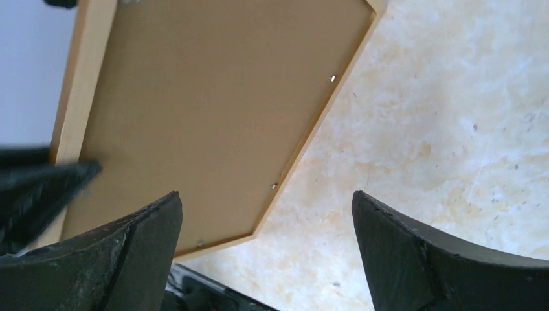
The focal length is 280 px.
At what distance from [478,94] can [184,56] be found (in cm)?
31.5

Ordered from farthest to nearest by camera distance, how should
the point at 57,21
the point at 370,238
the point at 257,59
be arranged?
1. the point at 57,21
2. the point at 257,59
3. the point at 370,238

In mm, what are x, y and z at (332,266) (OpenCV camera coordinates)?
(87, 165, 422)

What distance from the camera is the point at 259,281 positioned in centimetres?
51.9

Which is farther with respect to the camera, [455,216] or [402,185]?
[402,185]

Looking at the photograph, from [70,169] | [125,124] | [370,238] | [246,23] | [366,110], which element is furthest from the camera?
[366,110]

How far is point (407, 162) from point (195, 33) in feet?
0.952

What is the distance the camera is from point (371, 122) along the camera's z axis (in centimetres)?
39.1

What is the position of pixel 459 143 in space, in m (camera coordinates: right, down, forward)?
(0.214, -0.016, 0.322)

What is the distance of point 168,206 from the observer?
12.4cm

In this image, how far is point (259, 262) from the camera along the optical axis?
52.1 centimetres

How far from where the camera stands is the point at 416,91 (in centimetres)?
35.5

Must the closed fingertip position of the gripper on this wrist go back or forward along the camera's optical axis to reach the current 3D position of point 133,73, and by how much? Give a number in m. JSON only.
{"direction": "forward", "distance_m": 0.063}

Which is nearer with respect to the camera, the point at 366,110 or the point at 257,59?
the point at 257,59

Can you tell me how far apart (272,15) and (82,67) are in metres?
0.171

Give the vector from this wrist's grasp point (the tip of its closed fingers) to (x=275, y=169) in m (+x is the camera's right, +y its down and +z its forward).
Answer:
(0.005, -0.002, 0.292)

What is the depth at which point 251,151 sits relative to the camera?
370 millimetres

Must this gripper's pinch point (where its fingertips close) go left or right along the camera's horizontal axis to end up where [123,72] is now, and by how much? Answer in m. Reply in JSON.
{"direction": "left", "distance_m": 0.109}

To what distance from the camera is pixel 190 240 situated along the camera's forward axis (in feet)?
1.270

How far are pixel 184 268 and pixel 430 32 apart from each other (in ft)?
2.249

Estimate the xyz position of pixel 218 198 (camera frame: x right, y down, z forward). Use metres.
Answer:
(-0.076, 0.056, 0.380)

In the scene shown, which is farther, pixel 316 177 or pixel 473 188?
pixel 316 177

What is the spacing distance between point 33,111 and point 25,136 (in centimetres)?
5.7

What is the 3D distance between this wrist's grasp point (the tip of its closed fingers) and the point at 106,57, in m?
0.152

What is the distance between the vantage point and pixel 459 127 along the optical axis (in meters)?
0.323

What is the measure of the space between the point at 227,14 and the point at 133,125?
0.407 feet

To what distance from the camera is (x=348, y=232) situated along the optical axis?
40.8cm
